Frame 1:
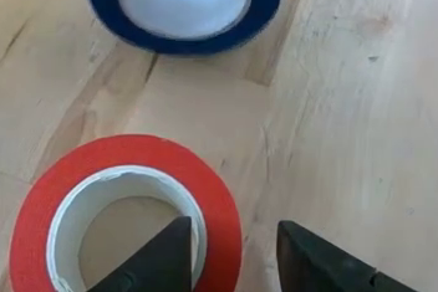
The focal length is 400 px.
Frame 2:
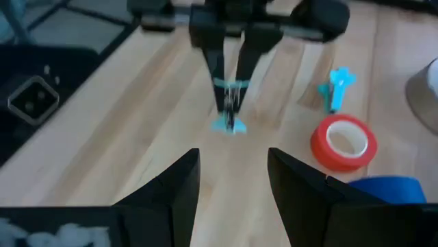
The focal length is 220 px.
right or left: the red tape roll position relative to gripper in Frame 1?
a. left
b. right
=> a.
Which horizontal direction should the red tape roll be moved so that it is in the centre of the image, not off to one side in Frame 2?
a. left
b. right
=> a.
